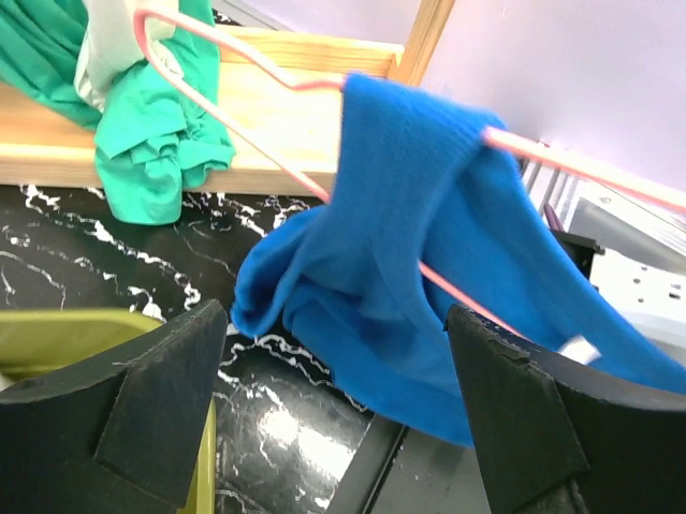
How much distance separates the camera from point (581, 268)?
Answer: About 37.4 cm from the camera.
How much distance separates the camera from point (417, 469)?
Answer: About 41.3 cm from the camera.
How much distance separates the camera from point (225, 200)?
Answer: About 51.0 cm from the camera.
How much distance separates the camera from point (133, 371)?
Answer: About 8.5 cm from the camera.
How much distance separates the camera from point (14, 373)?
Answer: About 33.8 cm from the camera.
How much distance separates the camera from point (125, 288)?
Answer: About 44.1 cm from the camera.
